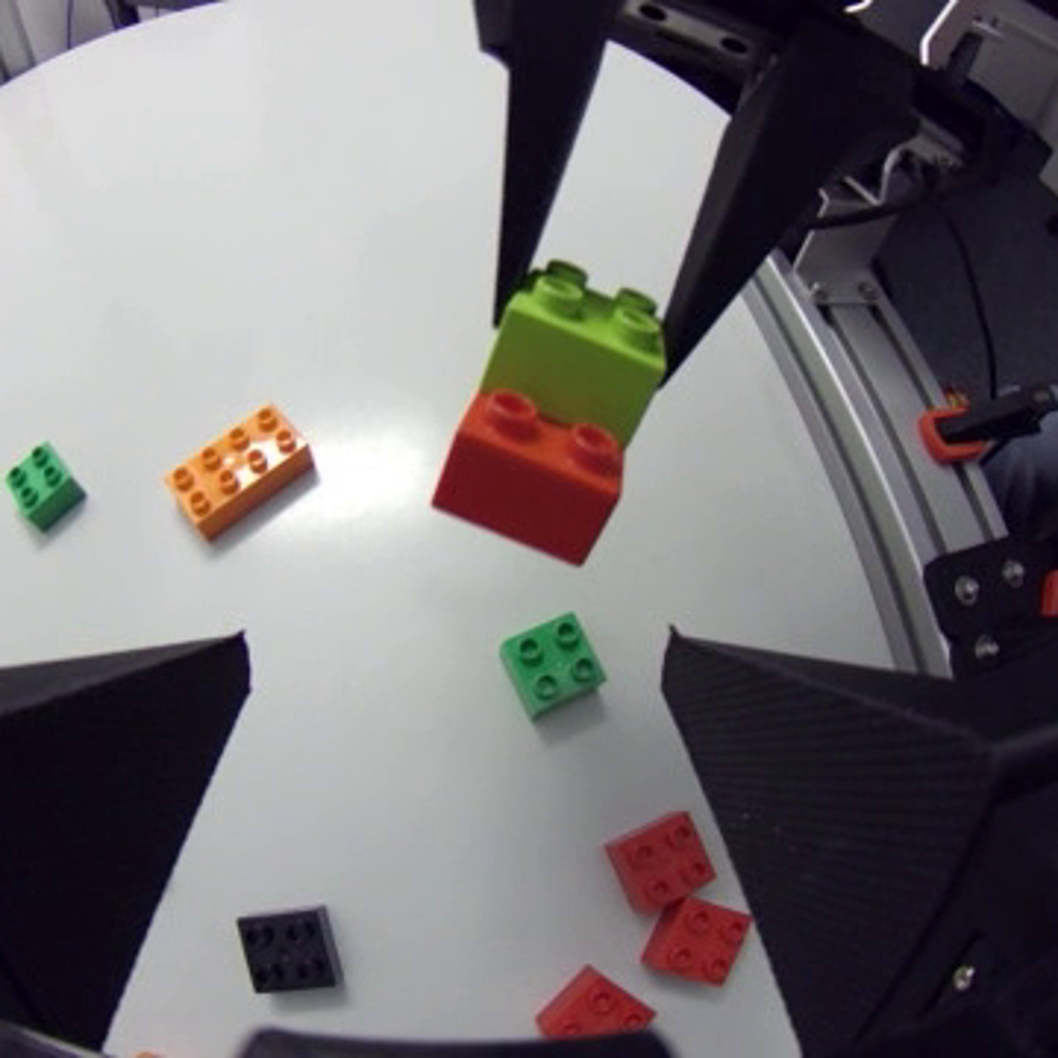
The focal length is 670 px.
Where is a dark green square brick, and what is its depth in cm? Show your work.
Position in the image: (551, 659)
Edges: (514, 683), (588, 646)
Apparent size = √((588 − 514)² + (683 − 646)²) = 83 px
True size ≈ 3.2 cm
Distance = focal length × true size ÷ apparent size = 670 × 3.2 ÷ 83 = 25.8 cm
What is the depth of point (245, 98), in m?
0.489
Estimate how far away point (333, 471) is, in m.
0.310
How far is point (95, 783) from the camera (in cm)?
6.2
